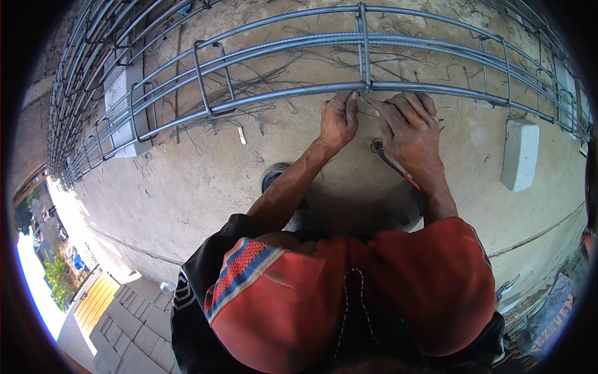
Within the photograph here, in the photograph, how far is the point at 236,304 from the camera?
0.095m

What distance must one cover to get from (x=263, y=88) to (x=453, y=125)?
0.441 metres

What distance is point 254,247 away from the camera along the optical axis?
0.375ft

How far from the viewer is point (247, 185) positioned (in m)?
0.486

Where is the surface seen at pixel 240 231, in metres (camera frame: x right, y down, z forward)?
(-0.107, 0.075, 0.294)

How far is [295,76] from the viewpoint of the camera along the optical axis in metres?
0.351

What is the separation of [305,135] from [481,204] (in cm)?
56.2

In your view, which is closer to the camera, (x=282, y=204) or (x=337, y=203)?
(x=282, y=204)

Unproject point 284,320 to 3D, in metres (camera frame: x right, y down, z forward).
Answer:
(-0.012, 0.075, 0.088)

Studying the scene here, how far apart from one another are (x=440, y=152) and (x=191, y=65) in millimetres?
641

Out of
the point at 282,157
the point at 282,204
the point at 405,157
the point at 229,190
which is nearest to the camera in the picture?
the point at 405,157

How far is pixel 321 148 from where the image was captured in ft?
1.048

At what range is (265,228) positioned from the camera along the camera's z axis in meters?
0.323

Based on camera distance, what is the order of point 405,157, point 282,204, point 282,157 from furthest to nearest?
1. point 282,157
2. point 282,204
3. point 405,157

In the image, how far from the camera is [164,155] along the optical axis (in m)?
0.477

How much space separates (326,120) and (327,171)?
158 mm

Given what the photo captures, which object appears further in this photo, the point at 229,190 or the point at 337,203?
the point at 229,190

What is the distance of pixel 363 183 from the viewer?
447 mm

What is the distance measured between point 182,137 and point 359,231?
0.525 m

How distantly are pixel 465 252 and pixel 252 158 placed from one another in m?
0.444

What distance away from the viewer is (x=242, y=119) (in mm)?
403

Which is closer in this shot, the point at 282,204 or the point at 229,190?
the point at 282,204

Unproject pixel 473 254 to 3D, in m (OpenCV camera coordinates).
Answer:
(0.131, 0.055, 0.100)
